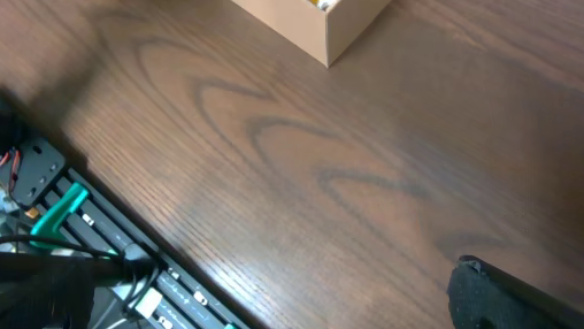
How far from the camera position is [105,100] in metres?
0.461

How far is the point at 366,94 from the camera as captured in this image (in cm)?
42.6

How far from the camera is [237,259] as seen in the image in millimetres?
390

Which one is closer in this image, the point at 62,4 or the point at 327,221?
the point at 327,221

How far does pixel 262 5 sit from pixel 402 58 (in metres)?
0.176

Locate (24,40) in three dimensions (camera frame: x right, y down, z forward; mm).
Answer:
(-387, -179, 503)

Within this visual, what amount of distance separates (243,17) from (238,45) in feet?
0.136

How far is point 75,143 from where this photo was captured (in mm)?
448

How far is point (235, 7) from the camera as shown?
479 mm

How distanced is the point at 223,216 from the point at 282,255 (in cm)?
7.6

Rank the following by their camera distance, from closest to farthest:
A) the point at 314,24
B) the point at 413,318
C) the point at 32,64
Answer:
the point at 413,318, the point at 314,24, the point at 32,64

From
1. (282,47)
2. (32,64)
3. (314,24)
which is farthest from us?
(32,64)

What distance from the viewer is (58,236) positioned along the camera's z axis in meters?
0.398

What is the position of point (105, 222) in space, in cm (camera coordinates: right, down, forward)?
(-20.3, 6.3, 39.4)

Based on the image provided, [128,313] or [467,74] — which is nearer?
[128,313]

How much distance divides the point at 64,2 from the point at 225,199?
1.297 ft

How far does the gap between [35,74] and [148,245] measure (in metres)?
0.310

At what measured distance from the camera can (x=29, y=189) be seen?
396mm

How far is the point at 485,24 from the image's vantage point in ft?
1.428

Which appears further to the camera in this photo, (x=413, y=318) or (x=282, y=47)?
(x=282, y=47)

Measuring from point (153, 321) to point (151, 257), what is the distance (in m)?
0.062

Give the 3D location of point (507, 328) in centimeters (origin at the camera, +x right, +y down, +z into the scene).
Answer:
(4.2, 3.2, 7.7)

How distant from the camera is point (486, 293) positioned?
8.3 centimetres
